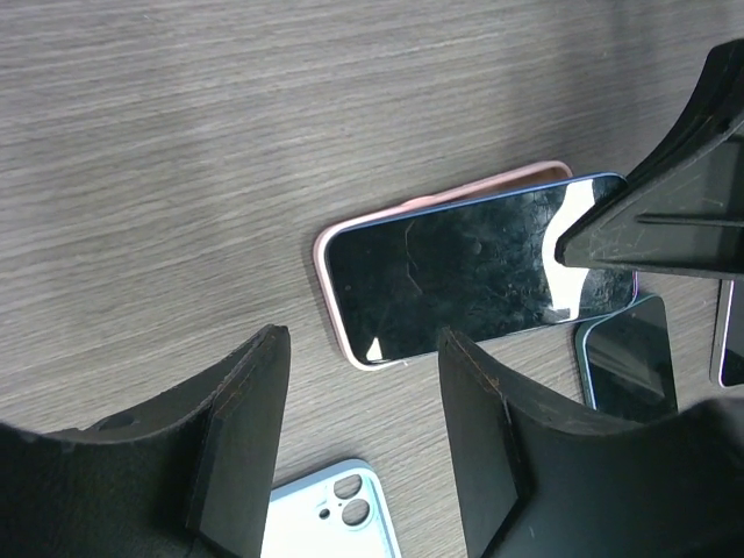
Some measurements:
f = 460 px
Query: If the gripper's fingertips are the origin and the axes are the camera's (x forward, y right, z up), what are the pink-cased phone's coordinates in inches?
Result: (4.2, 4.0, 3.2)
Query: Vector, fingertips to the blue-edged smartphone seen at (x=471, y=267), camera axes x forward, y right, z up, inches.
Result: (3.4, 2.1, 1.0)
